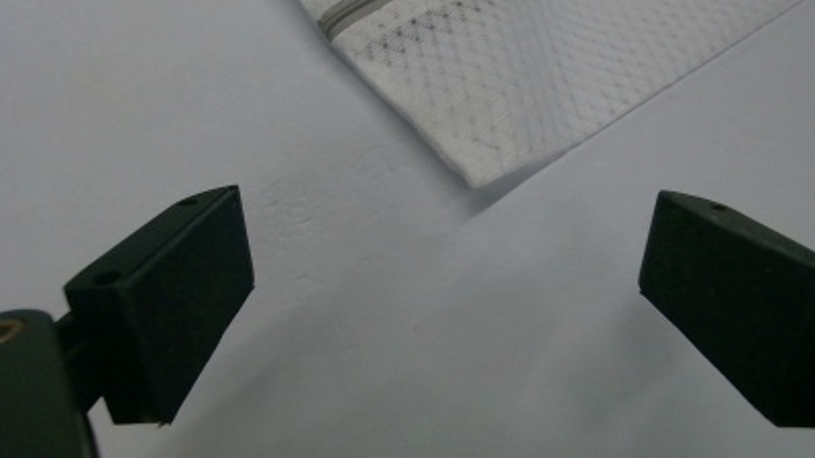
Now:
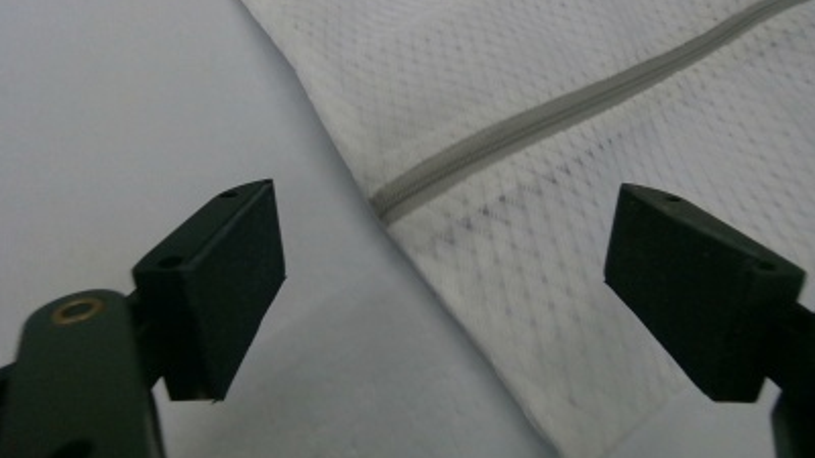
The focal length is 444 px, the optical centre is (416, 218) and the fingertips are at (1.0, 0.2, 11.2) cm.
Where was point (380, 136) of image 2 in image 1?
out of view
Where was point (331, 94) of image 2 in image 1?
out of view
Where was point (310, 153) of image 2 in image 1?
out of view
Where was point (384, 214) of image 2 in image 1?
[328, 31]
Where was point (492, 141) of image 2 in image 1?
out of view
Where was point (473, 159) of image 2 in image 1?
out of view
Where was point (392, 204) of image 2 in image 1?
[334, 21]
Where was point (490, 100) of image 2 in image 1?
out of view
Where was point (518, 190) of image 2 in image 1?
[442, 5]
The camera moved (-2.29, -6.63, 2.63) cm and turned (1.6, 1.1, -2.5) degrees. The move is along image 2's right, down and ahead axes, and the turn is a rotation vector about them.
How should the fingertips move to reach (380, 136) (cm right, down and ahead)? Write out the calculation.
Same point in image 1: out of view, so can't triangulate
Depth by eye ~ 15.2 cm
Right of the camera = (x - centre x) * depth / focal length = (380 - 416) * 15.2 / 444 = -1.2 cm
Down from the camera = (y - centre y) * depth / focal length = (136 - 218) * 15.2 / 444 = -2.8 cm
From the fingertips = (right, down, depth) - fingertips = (-1.2, -2.8, 15.2) - (1.0, 0.2, 11.2) = (-2.2, -3.0, 4.0) cm
Between the fingers? no
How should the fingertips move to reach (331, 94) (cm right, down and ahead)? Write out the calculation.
Same point in image 1: out of view, so can't triangulate
Depth by eye ~ 16.2 cm
Right of the camera = (x - centre x) * depth / focal length = (331 - 416) * 16.2 / 444 = -3.1 cm
Down from the camera = (y - centre y) * depth / focal length = (94 - 218) * 16.2 / 444 = -4.5 cm
From the fingertips = (right, down, depth) - fingertips = (-3.1, -4.5, 16.2) - (1.0, 0.2, 11.2) = (-4.1, -4.7, 5.0) cm
Between the fingers? no
